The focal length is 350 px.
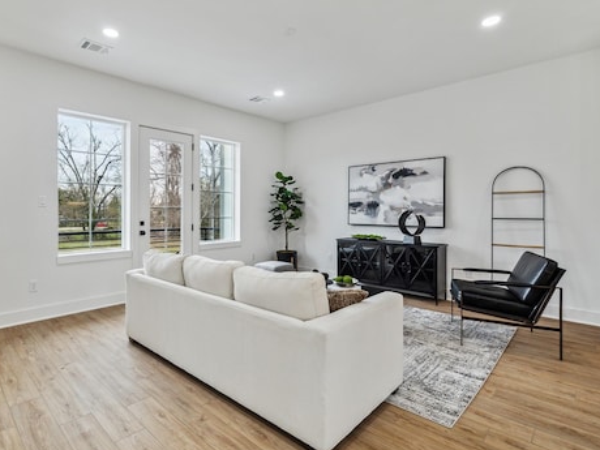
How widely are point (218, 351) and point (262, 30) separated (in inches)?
107

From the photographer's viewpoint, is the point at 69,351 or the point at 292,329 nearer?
the point at 292,329

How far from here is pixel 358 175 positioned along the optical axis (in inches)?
219

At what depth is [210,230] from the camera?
5.46 m

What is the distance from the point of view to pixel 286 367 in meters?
1.81

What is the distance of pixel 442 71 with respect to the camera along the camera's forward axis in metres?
4.28

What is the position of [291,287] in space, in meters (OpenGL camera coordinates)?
(-0.06, -0.33, -1.89)

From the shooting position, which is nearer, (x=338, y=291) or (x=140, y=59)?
(x=338, y=291)

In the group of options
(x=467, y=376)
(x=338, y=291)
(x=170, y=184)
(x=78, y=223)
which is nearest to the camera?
(x=338, y=291)

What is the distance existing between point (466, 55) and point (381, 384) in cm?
344

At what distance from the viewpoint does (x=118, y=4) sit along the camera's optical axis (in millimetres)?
2569

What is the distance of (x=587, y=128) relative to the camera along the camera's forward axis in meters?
4.00

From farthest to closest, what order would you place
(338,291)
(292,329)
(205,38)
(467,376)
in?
(205,38) → (467,376) → (338,291) → (292,329)

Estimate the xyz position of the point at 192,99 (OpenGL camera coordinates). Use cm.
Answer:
(-160, 184, -492)

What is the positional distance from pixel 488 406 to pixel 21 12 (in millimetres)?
4475

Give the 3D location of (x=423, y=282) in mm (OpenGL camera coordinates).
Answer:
(1507, -714, -4682)

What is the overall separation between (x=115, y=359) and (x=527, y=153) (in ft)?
15.5

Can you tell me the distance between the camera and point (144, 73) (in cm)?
393

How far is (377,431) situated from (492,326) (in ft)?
7.76

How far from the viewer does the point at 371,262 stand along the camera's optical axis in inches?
198

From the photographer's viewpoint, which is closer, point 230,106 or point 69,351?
point 69,351

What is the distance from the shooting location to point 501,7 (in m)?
2.99

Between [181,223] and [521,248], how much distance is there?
167 inches
